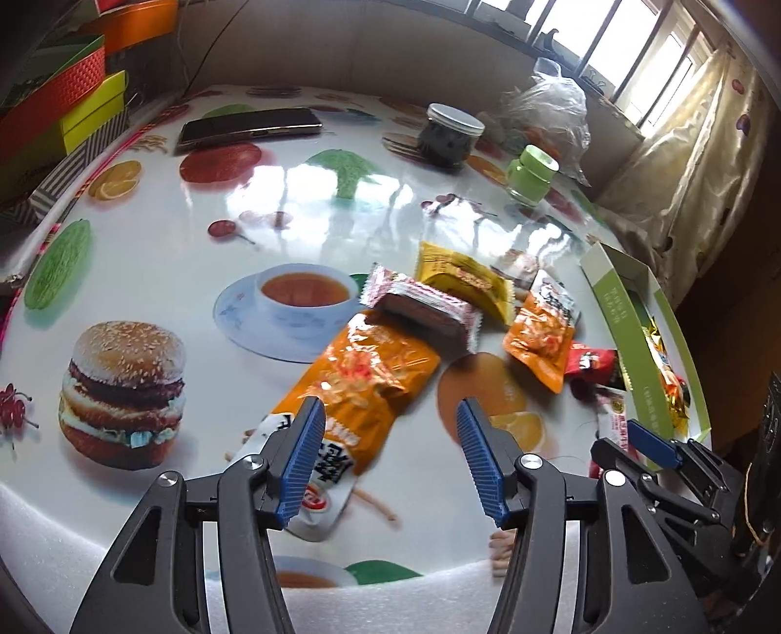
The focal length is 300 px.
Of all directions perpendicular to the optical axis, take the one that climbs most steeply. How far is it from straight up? ~53 deg.
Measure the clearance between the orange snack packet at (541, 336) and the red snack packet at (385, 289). ~0.8in.
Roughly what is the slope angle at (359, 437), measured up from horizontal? ~17 deg.
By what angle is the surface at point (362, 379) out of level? ~5 deg.
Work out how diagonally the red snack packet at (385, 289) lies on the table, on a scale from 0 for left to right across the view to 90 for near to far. ~17 deg.
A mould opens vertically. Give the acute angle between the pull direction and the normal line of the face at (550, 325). ~3 deg.
